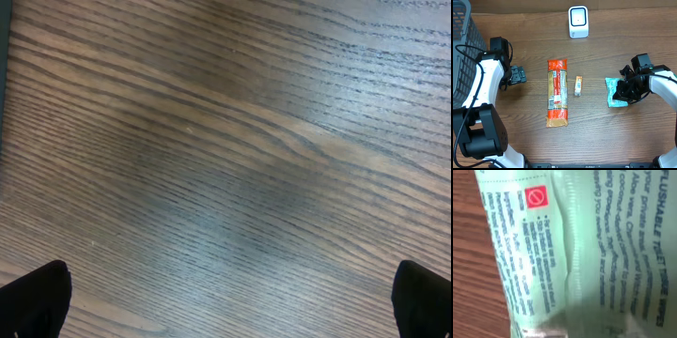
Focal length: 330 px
Input: How far are point x=487, y=276 and point x=466, y=303 from each other? Measure in cm.
Output: 2.3 cm.
Input: Q: distance between point x=462, y=331 and point x=469, y=325? Measure in cm.
Output: 0.8 cm.
Input: Camera-to-point x=466, y=303 range? Measure in cm.
Output: 14.6 cm.
Input: More than 10 cm between the camera and point x=469, y=325?
Output: Yes.
